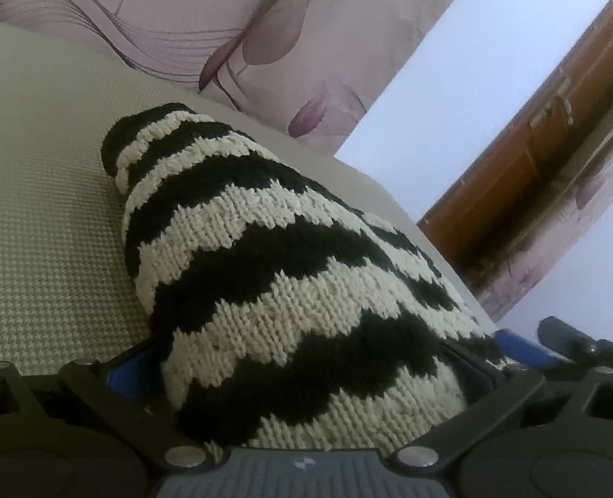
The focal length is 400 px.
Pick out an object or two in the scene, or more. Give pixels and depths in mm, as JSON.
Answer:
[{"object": "beige cushion", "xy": [0, 223], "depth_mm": 133}, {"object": "black-and-cream striped knit garment", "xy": [287, 297], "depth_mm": 110}]

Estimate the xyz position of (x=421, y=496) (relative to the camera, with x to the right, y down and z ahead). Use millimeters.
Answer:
(18, 38, 49)

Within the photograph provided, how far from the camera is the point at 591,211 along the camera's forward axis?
1.17 meters

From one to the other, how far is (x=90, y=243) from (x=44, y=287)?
37 mm

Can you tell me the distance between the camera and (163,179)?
0.14 meters

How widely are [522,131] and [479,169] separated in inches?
6.55

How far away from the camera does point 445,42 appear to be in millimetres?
543

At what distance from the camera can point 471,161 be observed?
2.810 feet

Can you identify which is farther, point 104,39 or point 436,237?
point 436,237

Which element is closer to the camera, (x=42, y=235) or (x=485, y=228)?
(x=42, y=235)

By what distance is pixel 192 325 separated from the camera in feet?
0.37

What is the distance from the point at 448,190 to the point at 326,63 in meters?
0.56

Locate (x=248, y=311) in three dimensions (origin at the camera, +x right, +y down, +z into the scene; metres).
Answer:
(-0.016, 0.018, 0.109)

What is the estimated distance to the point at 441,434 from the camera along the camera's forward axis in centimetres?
6.7

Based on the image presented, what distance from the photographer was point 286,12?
1.191 ft

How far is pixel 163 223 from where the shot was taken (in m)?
0.13

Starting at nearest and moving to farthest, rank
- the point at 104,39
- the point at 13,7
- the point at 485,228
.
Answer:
1. the point at 13,7
2. the point at 104,39
3. the point at 485,228

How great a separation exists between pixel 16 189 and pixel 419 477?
0.644 ft
